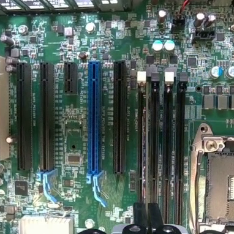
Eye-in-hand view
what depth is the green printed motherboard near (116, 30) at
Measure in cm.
20.0
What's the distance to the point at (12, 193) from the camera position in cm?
21.6
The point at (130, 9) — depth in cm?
19.6
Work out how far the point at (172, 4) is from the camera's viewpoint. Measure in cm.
19.1
